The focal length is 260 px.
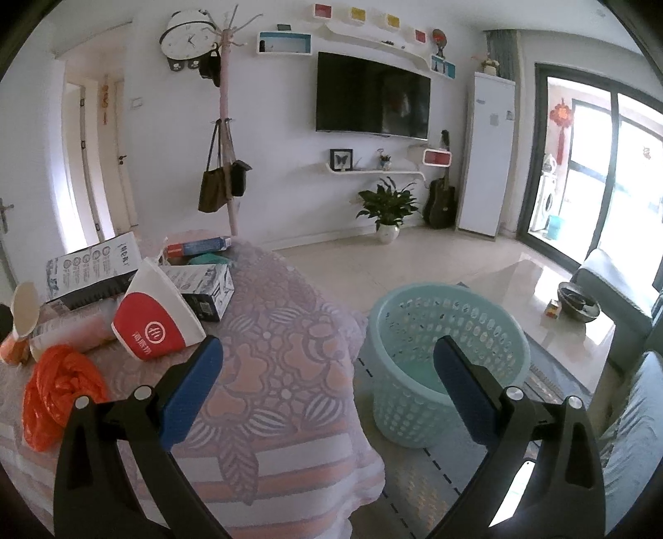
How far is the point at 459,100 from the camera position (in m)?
1.93

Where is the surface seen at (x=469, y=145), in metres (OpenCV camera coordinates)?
(1.354, -1.213, 2.018)

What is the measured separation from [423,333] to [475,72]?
255.8cm

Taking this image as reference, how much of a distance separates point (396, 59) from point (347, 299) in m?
1.95

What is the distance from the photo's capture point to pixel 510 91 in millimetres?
1499

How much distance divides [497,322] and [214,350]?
46.2cm

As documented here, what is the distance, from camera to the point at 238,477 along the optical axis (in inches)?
4.61

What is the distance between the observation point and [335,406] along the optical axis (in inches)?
6.83

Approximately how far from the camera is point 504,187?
2029 mm

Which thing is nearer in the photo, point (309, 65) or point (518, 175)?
point (309, 65)

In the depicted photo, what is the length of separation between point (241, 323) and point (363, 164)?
194.5 centimetres

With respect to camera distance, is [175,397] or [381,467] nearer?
[175,397]

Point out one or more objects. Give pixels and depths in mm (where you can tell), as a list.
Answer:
- potted plant (388, 207): 1928 mm
- glass coffee table (577, 349)
- light blue plastic basket (413, 347): 499 mm

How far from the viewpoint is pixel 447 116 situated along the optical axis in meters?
2.00

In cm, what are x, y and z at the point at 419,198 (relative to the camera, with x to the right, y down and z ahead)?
(86.4, -69.6, 232.1)

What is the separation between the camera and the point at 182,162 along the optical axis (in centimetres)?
136.3

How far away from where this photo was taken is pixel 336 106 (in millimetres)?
1555

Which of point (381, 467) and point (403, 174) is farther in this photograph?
point (403, 174)
